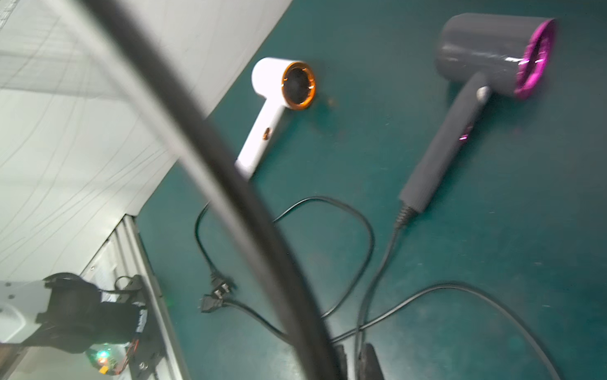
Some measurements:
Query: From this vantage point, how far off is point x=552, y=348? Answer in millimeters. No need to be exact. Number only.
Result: 206
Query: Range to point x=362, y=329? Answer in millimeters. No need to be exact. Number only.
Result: 313
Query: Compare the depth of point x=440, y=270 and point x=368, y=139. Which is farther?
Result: point x=368, y=139
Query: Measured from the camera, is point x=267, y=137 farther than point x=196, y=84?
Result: no
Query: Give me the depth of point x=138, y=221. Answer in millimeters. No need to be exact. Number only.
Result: 746
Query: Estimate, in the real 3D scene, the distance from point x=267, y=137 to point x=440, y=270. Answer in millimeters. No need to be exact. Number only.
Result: 374
